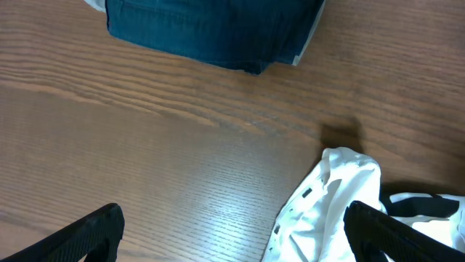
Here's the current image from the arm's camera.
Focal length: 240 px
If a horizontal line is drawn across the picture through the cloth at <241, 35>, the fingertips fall below it.
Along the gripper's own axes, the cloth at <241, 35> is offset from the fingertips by 7 mm to the right, 55 mm up and 175 mm forward.
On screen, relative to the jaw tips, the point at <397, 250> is lower.
